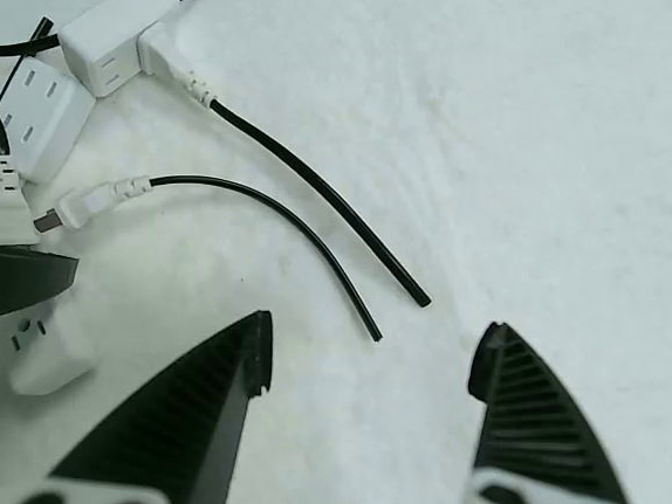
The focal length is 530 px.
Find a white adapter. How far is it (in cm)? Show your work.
Pixel: (46, 105)
Edges: (15, 165), (62, 73)
Span in pixels = √((62 − 15)² + (165 − 73)²) = 103 px
Actual span ≈ 4.4 cm
Distance from the camera = focal length × actual span ÷ span in pixels = 530 × 4.4 ÷ 103 = 22.6 cm
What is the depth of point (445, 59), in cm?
23.5
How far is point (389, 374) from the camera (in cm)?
21.7
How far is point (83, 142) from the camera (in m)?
0.242
